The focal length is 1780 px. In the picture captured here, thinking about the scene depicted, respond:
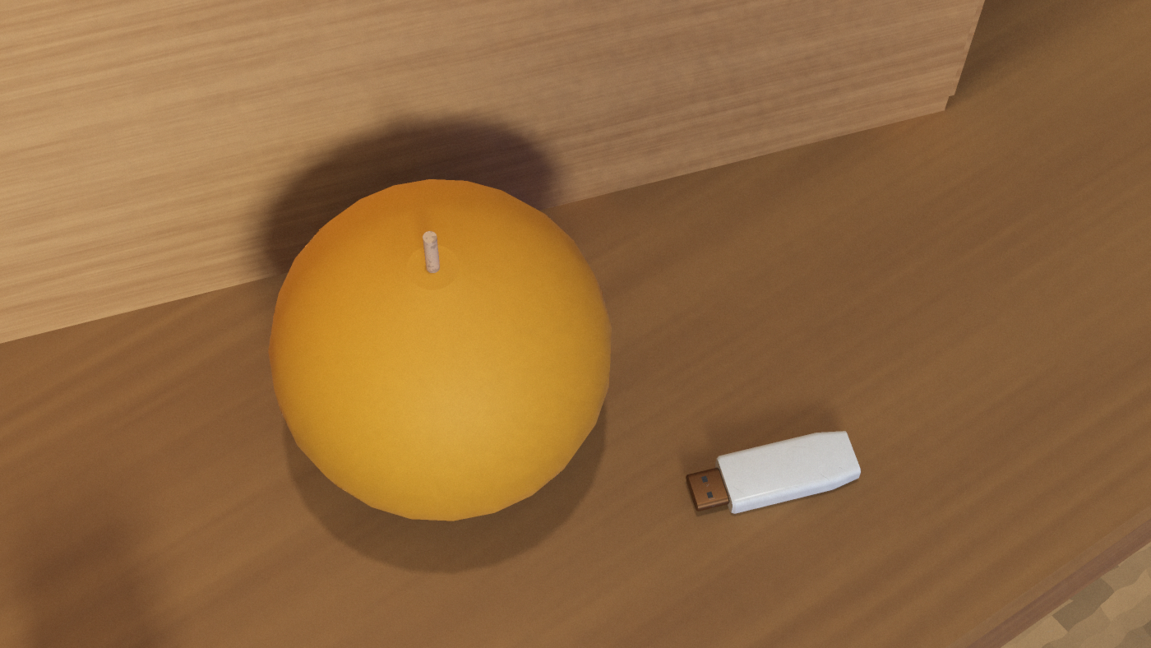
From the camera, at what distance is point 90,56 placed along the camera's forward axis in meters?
0.32

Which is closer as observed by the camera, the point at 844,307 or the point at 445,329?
the point at 445,329

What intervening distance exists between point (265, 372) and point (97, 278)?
0.132 feet

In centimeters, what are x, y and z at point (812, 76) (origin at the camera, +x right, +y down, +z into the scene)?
(5.2, -5.4, 39.1)

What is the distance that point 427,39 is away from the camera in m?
0.34

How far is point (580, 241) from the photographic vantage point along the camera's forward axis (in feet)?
1.31

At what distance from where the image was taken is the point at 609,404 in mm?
380

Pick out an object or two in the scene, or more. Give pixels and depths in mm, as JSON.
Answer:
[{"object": "plug", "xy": [775, 473], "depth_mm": 366}]

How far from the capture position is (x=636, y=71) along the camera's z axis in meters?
0.37

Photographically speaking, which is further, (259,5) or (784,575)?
(784,575)

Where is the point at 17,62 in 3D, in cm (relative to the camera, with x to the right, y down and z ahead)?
(-9.8, -4.6, 31.3)

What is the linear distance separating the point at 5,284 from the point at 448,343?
0.352ft

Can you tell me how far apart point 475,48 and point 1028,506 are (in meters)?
0.15

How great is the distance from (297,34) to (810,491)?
138mm

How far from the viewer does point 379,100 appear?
0.35m

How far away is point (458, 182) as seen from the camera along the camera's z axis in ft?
1.13

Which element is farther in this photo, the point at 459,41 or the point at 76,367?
the point at 76,367

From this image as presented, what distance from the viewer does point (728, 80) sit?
0.38 meters
